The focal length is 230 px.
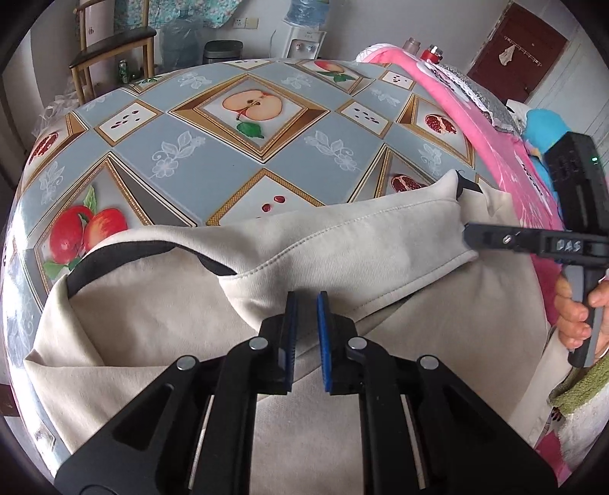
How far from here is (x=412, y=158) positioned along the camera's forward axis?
251 millimetres

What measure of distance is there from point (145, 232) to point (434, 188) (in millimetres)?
213

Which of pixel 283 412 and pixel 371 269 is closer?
pixel 283 412

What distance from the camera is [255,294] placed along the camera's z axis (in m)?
0.113

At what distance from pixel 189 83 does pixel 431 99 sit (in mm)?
408

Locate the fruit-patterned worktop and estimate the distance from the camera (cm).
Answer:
(213,152), 17.7 cm

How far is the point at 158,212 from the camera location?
140 mm

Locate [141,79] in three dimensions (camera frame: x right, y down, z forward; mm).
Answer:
(-1062, -1050, 933)

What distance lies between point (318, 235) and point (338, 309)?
4.3 cm

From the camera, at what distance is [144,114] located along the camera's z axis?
0.182 metres

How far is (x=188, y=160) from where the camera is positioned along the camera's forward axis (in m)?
0.167

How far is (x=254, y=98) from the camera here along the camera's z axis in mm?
229

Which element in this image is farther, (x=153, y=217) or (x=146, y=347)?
(x=153, y=217)

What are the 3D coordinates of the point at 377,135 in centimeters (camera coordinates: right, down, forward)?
(8.6, -12.9, 25.3)

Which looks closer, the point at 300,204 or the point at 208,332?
the point at 208,332

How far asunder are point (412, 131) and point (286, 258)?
0.288m

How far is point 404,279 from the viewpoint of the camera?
0.136m

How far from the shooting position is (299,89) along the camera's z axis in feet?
0.861
